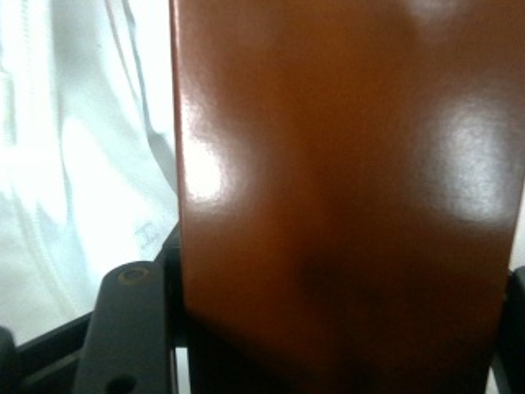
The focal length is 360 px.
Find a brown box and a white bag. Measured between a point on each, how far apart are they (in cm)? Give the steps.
Brown box: pixel (353, 164), depth: about 6.4 cm
White bag: pixel (41, 164), depth: about 12.4 cm
Difference in the image plane: about 9.7 cm
Depth difference = 12.4 - 6.4 = 6.0 cm
Straight-line distance = sqrt(difference in the image plane^2 + depth difference^2) = sqrt(9.7^2 + 6.0^2) = 11.4 cm
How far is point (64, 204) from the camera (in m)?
0.134
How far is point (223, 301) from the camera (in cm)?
7.1
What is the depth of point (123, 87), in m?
0.151
